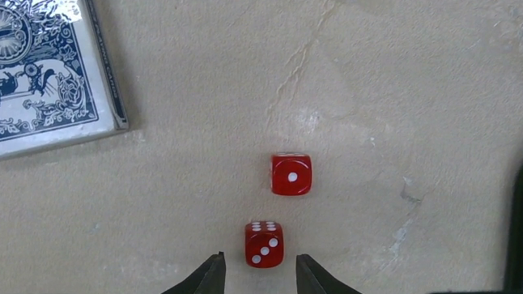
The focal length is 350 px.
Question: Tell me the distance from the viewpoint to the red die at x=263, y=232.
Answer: 15.8 cm

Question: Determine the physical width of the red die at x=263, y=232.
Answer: 1.7 cm

